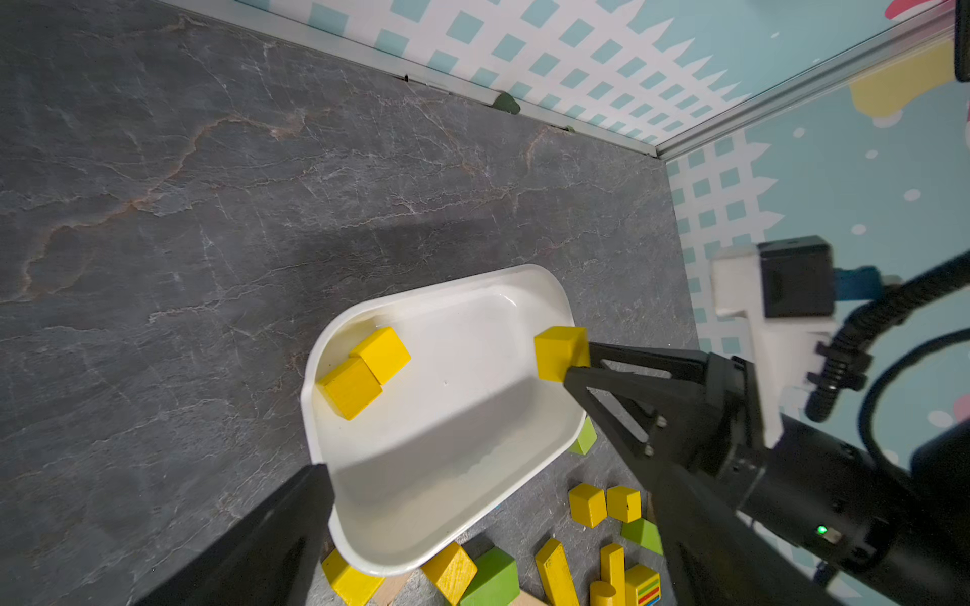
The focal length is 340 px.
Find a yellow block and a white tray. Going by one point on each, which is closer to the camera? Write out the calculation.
Yellow block: at (382, 350), depth ≈ 25.3 cm
White tray: at (463, 427), depth ≈ 31.8 cm
Compare the depths: 25.3 < 31.8
Closer to the camera: yellow block
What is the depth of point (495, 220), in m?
0.383
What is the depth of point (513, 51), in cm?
38.9
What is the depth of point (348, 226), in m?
0.282
